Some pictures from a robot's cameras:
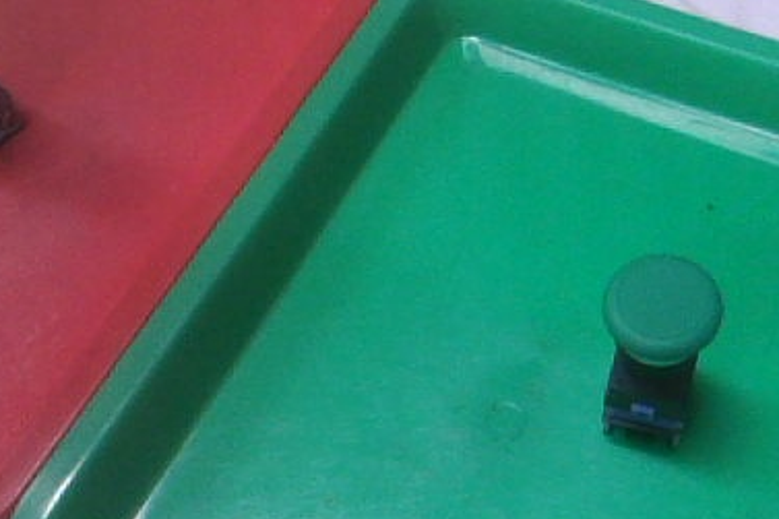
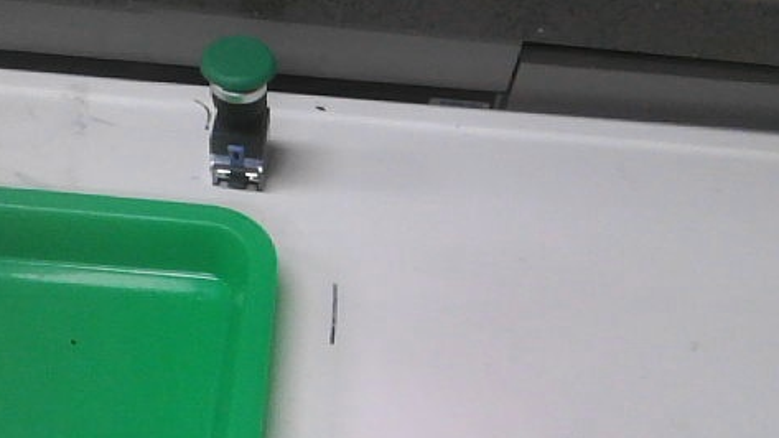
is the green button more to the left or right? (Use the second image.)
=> Left.
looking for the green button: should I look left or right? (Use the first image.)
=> Right.
